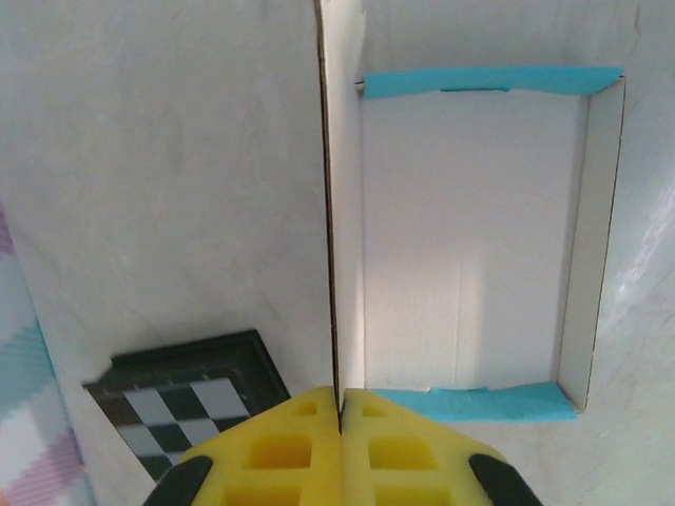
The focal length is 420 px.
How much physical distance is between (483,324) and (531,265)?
5.0 cm

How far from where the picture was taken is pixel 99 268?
0.38 metres

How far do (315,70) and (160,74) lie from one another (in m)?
0.11

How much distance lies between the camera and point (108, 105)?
30.3 cm

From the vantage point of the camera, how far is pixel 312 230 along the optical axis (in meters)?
0.31

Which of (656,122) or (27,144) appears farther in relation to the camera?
(27,144)

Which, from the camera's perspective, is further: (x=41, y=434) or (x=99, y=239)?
(x=41, y=434)

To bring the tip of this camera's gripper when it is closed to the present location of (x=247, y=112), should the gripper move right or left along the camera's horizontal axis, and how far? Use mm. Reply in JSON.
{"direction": "left", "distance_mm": 59}

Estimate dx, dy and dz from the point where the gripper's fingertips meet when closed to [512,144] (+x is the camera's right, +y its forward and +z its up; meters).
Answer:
(0.105, 0.152, 0.100)

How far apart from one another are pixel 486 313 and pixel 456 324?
0.070 feet

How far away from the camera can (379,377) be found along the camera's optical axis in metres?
0.30

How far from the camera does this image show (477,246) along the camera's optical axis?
26.6 cm

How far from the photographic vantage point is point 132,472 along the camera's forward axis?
0.52 metres

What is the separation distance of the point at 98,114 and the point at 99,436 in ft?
1.30

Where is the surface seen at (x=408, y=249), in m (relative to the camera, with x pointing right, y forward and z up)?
(0.049, 0.270, 0.003)

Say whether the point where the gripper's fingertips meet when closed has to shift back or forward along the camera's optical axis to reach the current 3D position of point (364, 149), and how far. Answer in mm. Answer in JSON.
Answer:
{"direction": "forward", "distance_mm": 163}

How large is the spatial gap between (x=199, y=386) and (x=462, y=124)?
29.1 centimetres

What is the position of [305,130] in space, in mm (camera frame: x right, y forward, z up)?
(-18, 277, 83)

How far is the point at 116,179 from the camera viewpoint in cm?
33.0

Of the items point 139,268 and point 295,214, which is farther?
point 139,268

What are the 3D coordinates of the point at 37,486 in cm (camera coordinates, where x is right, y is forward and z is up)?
(-35.8, 49.9, -28.2)

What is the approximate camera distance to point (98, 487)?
1.840 ft

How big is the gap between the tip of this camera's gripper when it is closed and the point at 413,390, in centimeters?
22.4

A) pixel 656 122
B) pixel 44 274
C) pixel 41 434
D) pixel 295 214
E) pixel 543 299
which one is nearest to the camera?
pixel 656 122

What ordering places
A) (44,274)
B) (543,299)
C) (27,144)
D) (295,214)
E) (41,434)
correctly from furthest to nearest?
(41,434)
(44,274)
(27,144)
(295,214)
(543,299)

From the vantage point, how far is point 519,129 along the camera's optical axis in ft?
0.79

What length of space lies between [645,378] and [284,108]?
1.056 ft
